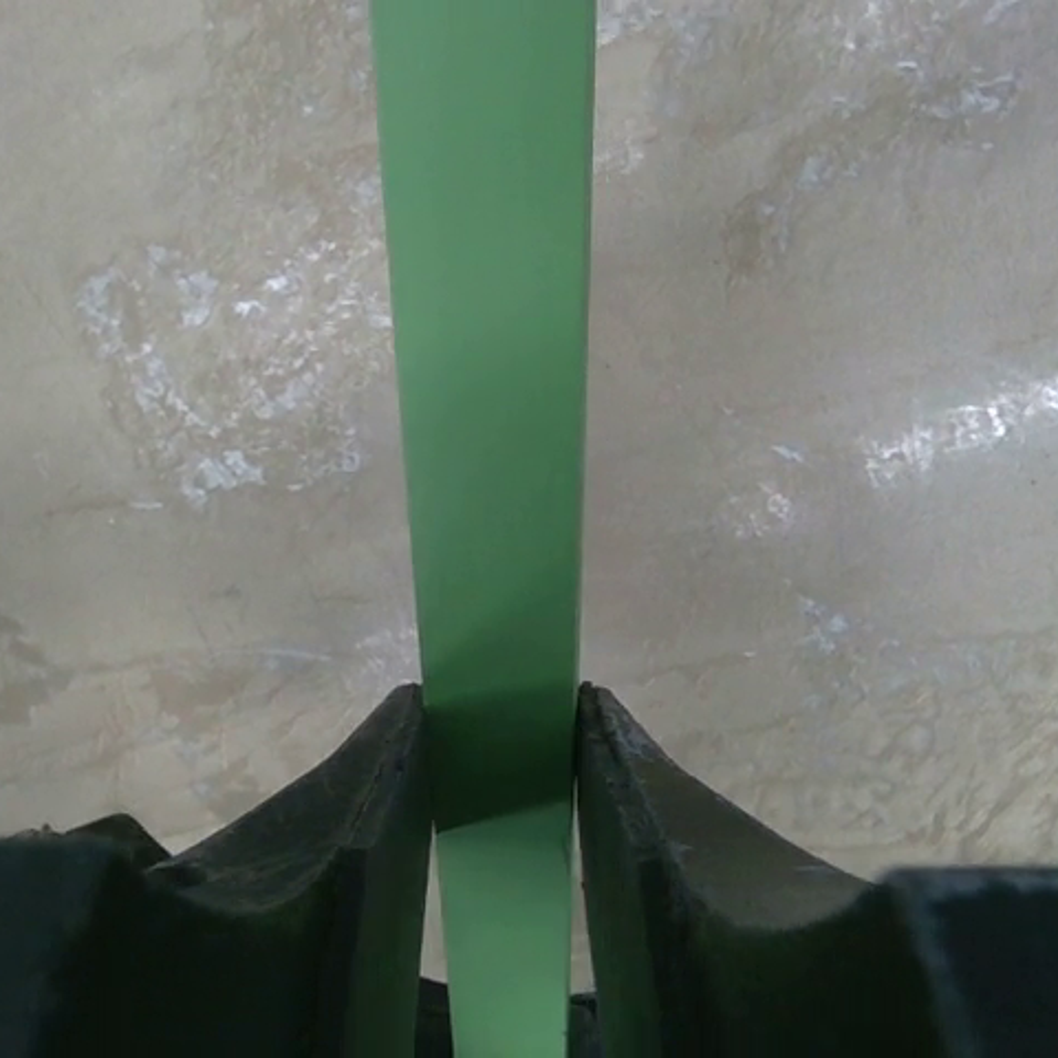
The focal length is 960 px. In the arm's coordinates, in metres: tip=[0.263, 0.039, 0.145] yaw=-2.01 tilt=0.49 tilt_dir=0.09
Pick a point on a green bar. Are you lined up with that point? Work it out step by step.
Green bar: pixel (483, 60)
Spot straight below the gripper: (505, 711)
Offset right in the image ≈ 0.006 m (measured parallel to the ground, though from here the point appears left of the landing spot)
Offset up in the image ≈ 0.088 m
Image right, in the arm's axes = (cos(yaw), sin(yaw)) = (cos(-2.01), sin(-2.01)) = (-0.425, -0.905)
Image up, in the arm's axes = (-sin(yaw), cos(yaw)) = (0.905, -0.425)
Move = offset right * image right + offset up * image up = 0.006 * (-0.425, -0.905) + 0.088 * (0.905, -0.425) = (0.077, -0.043) m
Goal = tip + move = (0.263, 0.039) + (0.077, -0.043) = (0.340, -0.004) m
Distance to move = sqrt(0.077^2 + (-0.043)^2) = 0.088 m
Lined up (within 0.02 m)? 0.088 >= 0.02, so no
